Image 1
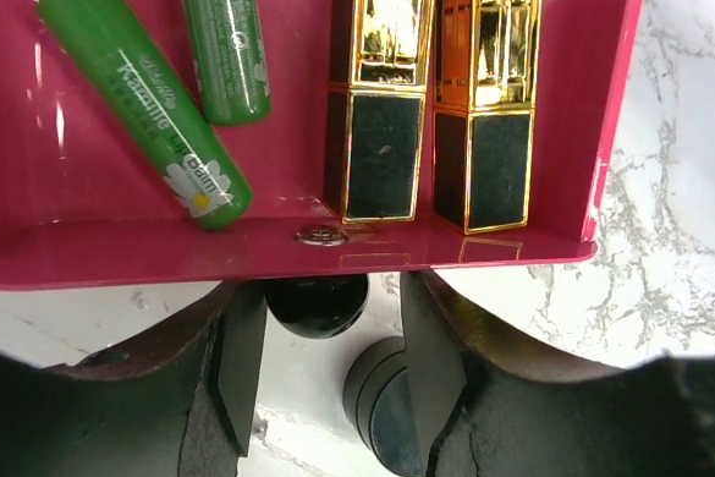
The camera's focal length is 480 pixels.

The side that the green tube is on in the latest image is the left.
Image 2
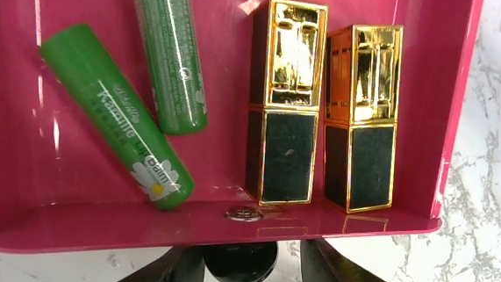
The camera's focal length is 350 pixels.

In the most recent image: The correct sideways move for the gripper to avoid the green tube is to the right.
